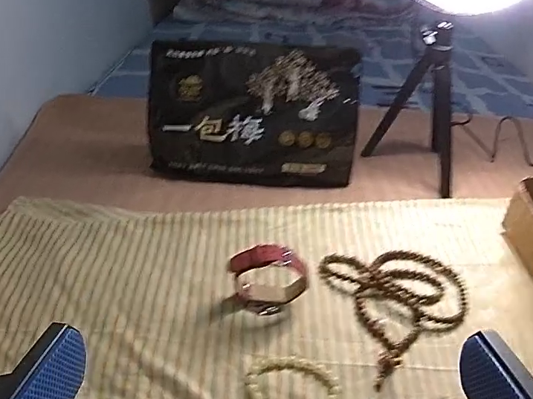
**Before I pick it up, is the black snack bag seen at (230, 112) wider than 100mm?
A) No B) Yes**
B)

**depth from camera for the tripod seen at (437, 39)
A) 132mm B) 247mm C) 464mm D) 872mm**
C)

**What's the physical length of the black snack bag seen at (230, 112)?
A) 125mm B) 230mm C) 68mm D) 37mm**
B)

